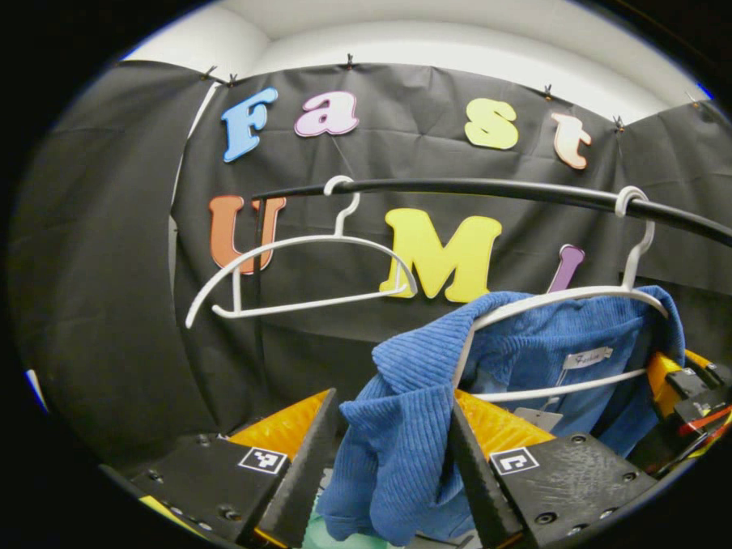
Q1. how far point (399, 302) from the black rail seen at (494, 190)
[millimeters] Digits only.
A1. 535

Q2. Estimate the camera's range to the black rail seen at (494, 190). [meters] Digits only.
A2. 0.192

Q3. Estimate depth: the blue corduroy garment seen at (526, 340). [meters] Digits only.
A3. 0.155

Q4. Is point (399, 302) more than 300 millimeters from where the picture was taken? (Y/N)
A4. Y

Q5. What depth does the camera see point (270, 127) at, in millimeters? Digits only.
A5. 679

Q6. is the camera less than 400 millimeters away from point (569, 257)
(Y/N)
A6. N

